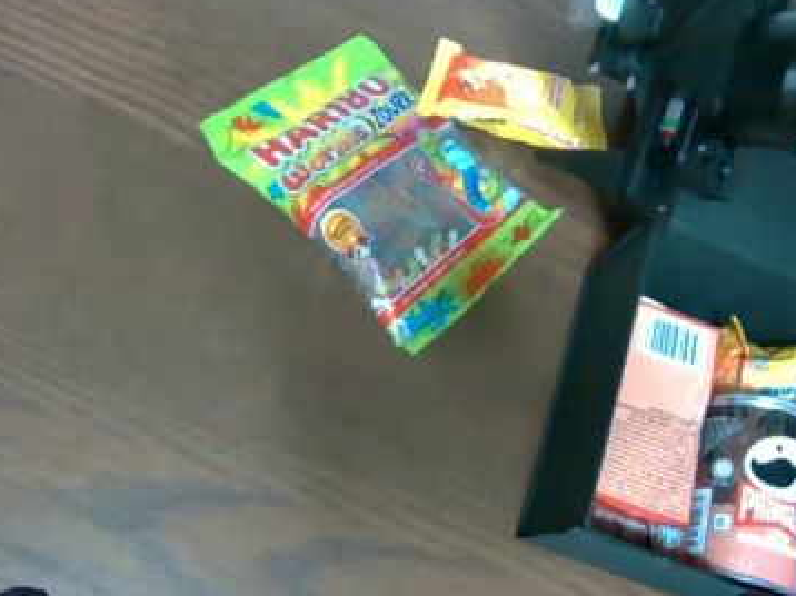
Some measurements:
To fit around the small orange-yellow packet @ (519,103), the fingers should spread 1.8 inches.
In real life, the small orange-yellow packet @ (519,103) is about 4.6 inches long.
